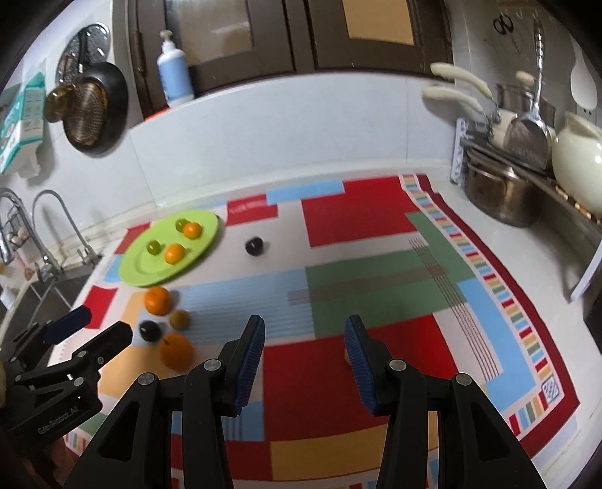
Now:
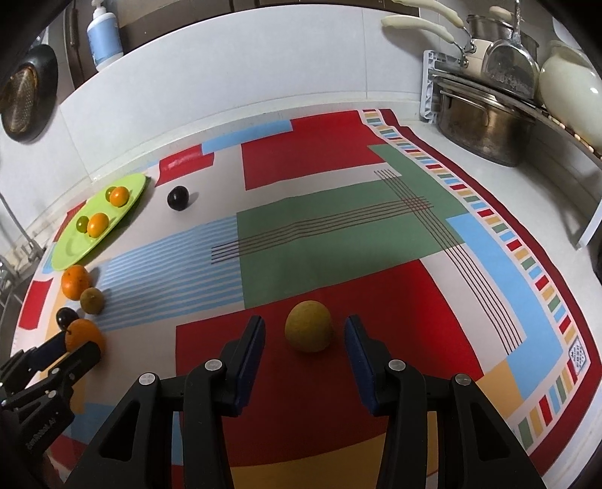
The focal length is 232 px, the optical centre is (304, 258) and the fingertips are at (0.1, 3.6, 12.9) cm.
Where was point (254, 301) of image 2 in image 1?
[321, 334]
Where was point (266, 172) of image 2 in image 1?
[325, 232]
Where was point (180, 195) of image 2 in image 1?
[257, 244]
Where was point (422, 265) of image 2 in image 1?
[433, 318]
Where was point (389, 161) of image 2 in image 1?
[421, 230]
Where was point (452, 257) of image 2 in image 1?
[456, 313]
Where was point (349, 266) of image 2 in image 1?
[384, 316]
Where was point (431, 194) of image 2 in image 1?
[449, 261]
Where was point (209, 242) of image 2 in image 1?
[284, 288]
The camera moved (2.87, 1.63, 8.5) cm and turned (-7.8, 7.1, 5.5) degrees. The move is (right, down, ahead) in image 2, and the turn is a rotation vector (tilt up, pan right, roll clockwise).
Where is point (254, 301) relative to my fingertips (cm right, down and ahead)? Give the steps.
Same point in image 1: (321, 334)
Lens distortion: small
Corrected for the turn = (321, 334) rotated by (7.8, -7.1, -5.5) degrees = (298, 300)
Shift in x = 298 - 254 = 44 px
Pixels from centre = 298 - 304 = -6 px
Depth = (focal length * move right - pixels from centre * move ahead) / shift = (232 * 2.87 - (-6) * 8.5) / 44 = (665.84 - (-51)) / 44 = 716.84 / 44 = 16.3 cm
Right of the camera = (x - centre x) * depth / focal length = (254 - 304) * 16.3 / 232 = -3.5 cm
Down from the camera = (y - centre y) * depth / focal length = (301 - 258) * 16.3 / 232 = 3.0 cm
Offset = (right, down, depth) - fingertips = (-3.5, 3.0, 16.3) - (0.1, 3.6, 12.9) = (-3.6, -0.6, 3.4) cm
Between the fingers? no
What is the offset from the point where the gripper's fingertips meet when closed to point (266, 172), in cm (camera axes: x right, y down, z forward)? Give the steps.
Same point in image 1: (325, 232)
Lens distortion: too large to triangulate
Estimated depth ≈ 27.0 cm
Right of the camera ≈ -4.7 cm
Down from the camera ≈ -10.6 cm
Offset = (right, down, depth) - fingertips = (-4.7, -10.6, 27.0) - (0.1, 3.6, 12.9) = (-4.8, -14.2, 14.1) cm
Between the fingers? no
